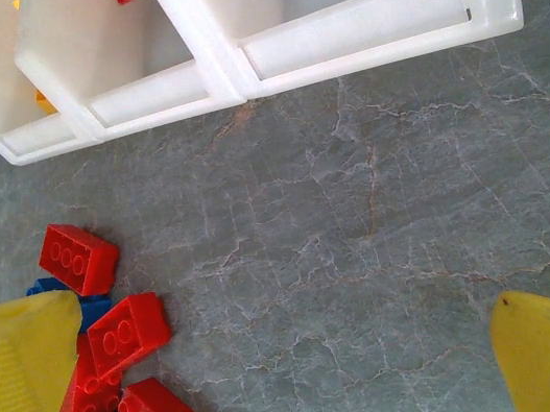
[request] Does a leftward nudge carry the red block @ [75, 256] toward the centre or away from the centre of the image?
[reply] Away from the centre.
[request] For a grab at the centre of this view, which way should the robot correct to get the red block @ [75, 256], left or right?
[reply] Left.
